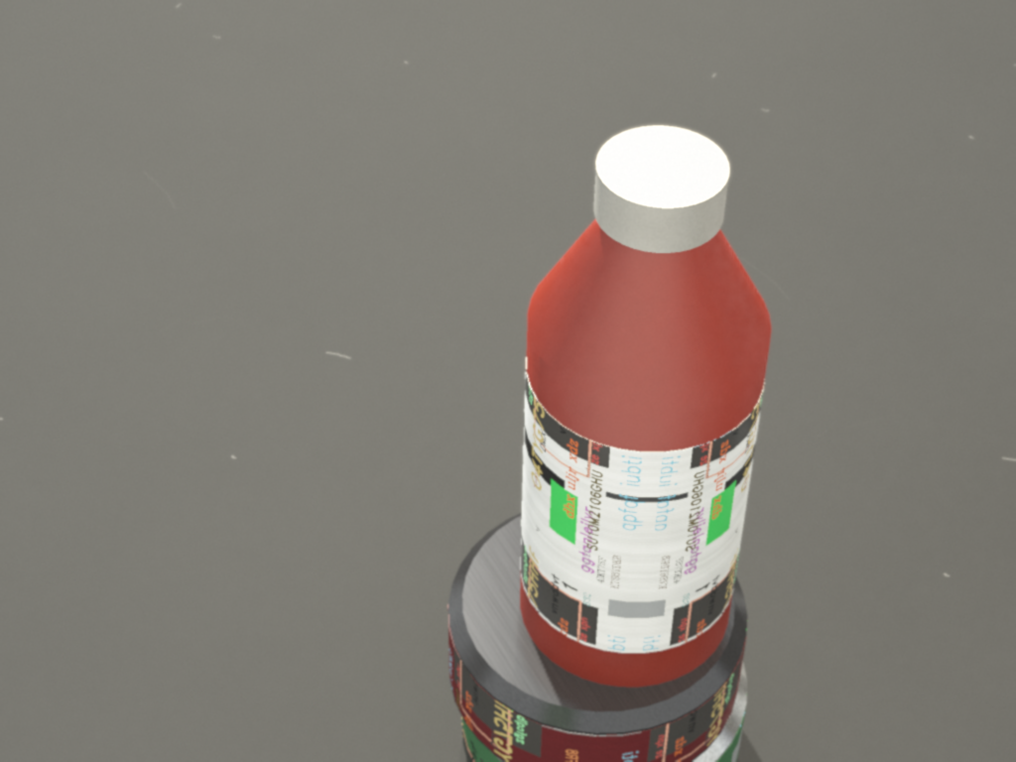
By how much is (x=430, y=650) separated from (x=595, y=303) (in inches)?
8.13

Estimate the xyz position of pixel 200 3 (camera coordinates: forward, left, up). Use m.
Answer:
(0.875, 0.143, 0.175)

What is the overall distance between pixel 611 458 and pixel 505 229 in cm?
32.0

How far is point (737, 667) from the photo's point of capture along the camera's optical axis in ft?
1.724

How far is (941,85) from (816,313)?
0.552 feet

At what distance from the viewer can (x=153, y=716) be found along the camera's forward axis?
587 mm

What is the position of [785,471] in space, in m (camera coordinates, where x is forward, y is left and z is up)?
(0.666, -0.098, -0.032)

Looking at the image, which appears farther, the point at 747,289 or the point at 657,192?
the point at 747,289

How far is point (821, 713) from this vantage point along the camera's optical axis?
1.940 feet

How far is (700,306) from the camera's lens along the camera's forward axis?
433mm

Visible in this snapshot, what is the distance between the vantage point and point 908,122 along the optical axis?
0.816 meters

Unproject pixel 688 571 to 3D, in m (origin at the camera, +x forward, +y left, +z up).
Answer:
(0.482, -0.046, -0.049)

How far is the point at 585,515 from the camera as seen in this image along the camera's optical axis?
46.8cm

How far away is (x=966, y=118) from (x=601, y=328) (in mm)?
434

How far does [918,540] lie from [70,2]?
18.62 inches

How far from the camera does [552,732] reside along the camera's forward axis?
0.509 meters

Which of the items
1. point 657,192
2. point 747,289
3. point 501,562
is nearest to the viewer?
point 657,192

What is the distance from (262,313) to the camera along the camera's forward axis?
2.370ft

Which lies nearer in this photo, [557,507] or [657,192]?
[657,192]

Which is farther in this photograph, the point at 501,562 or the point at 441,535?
the point at 441,535

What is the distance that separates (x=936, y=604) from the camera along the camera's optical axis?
62.4cm

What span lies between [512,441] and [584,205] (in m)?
0.138

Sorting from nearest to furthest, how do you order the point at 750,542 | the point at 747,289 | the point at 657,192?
the point at 657,192 < the point at 747,289 < the point at 750,542
